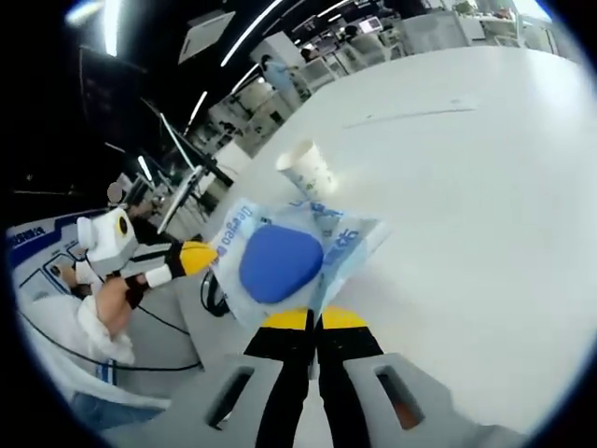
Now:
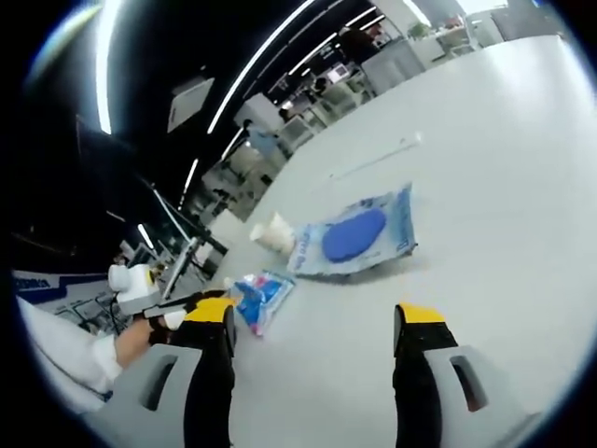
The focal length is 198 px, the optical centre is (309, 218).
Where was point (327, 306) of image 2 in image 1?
[370, 260]
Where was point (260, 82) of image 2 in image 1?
[284, 21]
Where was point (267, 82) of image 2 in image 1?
[291, 22]
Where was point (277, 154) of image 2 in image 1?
[293, 92]
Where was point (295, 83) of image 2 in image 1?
[321, 27]
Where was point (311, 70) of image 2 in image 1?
[341, 16]
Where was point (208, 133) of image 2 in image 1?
[221, 65]
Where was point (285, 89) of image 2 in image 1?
[311, 30]
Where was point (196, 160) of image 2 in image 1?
[205, 92]
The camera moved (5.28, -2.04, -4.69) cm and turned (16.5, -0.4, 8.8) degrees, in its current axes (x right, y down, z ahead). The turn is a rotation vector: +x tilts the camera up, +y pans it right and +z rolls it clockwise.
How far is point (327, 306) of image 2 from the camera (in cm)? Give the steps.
Same point in image 1: (370, 260)
Lens distortion: too large to triangulate
Depth ≈ 22.5 cm
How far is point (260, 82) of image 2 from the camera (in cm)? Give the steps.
Same point in image 1: (284, 21)
Lens distortion: too large to triangulate
Depth ≈ 385.5 cm
